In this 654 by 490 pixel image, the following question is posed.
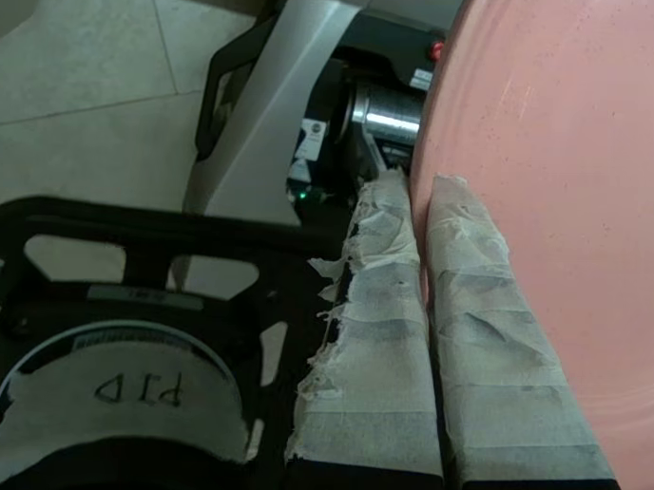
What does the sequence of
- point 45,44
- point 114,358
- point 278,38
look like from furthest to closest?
point 45,44 > point 278,38 > point 114,358

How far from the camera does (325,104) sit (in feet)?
2.898

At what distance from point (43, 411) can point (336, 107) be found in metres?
0.731

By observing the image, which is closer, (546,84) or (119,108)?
(546,84)

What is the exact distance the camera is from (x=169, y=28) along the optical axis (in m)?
0.999

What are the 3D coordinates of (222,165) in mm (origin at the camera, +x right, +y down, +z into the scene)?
(-142, -109, 860)

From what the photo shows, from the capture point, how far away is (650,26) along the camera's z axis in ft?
0.525

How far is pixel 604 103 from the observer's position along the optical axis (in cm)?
16.6

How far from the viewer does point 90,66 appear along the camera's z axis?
3.318ft

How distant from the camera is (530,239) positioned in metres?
0.172

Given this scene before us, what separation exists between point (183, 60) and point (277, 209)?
326mm

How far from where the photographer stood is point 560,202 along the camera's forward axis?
0.565 feet

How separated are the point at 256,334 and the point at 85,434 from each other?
9.2 centimetres

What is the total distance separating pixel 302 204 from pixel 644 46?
0.806 meters

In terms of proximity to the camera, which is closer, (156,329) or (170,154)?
(156,329)

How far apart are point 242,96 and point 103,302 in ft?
2.020

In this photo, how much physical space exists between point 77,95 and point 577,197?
1.009 metres

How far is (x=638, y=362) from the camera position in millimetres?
196

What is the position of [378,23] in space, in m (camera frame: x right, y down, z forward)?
(0.069, -0.292, 0.804)

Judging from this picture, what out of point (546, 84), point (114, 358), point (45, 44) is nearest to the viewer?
point (546, 84)

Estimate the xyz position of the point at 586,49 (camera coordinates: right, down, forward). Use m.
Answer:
(0.068, -0.051, 0.156)

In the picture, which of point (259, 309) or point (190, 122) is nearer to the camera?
point (259, 309)

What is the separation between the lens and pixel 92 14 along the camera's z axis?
3.191 ft
